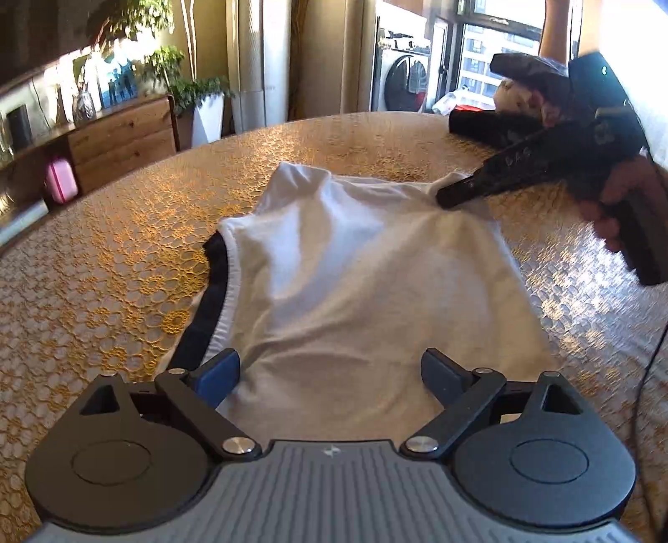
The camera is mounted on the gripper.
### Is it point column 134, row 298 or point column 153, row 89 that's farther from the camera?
Point column 153, row 89.

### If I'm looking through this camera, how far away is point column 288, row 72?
1.406 metres.

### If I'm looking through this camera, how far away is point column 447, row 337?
0.170 metres.

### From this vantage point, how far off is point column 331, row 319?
0.174 metres.

